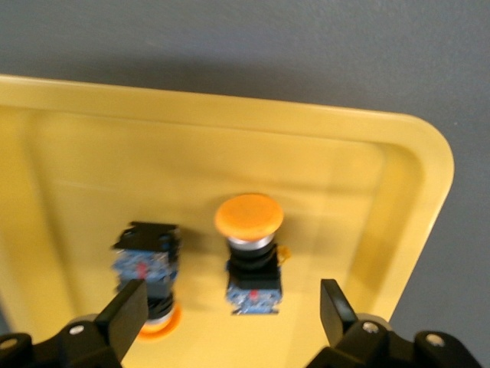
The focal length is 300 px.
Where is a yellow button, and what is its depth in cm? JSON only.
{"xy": [247, 218], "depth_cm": 17.2}
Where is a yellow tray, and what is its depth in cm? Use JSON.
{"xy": [97, 157], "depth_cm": 18.2}
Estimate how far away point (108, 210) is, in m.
0.201
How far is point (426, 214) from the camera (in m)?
0.160
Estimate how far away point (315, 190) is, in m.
0.189
